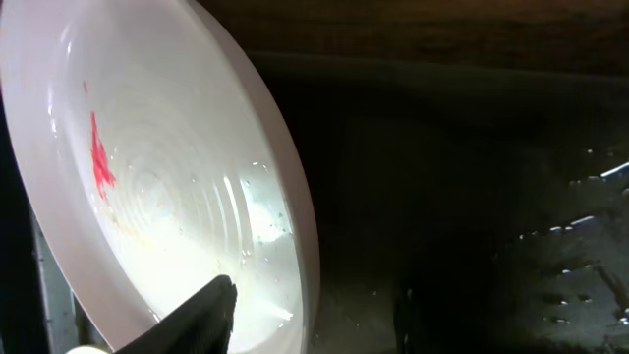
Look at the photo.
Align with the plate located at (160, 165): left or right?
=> left
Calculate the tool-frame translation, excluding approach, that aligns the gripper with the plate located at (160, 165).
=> left 62 mm and up 21 mm
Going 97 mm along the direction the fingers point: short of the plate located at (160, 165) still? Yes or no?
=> no
